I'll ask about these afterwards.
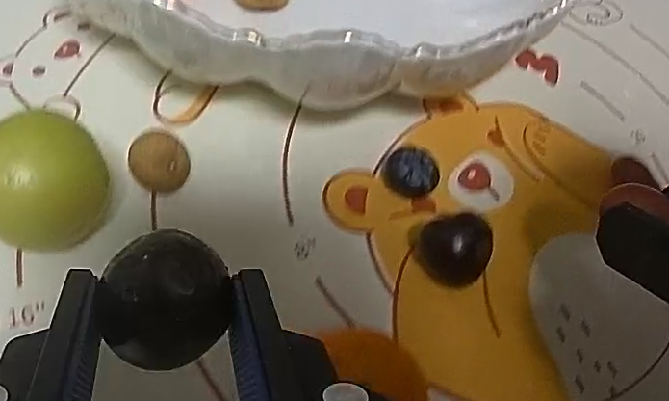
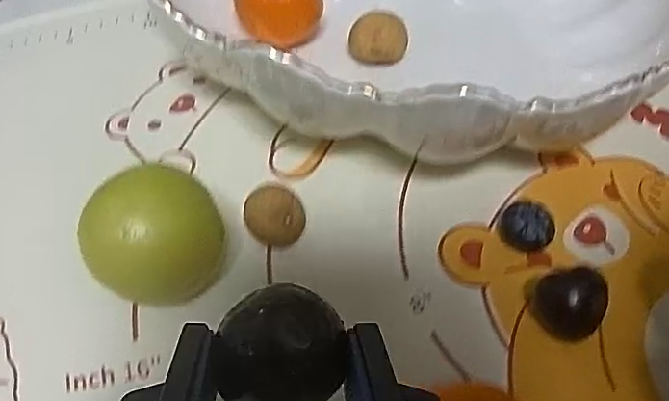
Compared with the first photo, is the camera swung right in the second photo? no
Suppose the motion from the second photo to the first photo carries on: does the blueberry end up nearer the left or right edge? left
